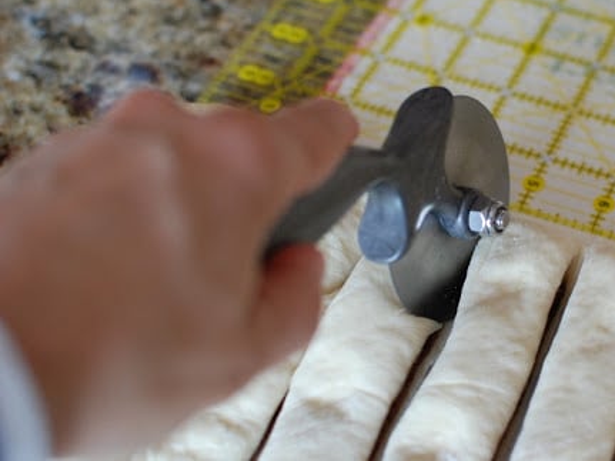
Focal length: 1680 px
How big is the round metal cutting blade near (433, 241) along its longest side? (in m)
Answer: 0.071m.
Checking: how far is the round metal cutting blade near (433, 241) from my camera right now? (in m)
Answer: 0.548m.
